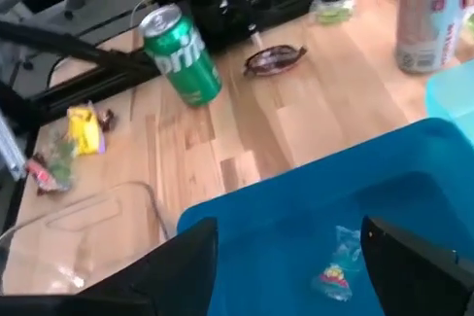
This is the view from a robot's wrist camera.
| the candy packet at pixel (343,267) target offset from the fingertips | 2.4 in to the right, 4.9 in down, 5.7 in forward. |
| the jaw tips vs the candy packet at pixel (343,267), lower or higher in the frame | Higher. |
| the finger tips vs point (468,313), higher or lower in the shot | Higher. |
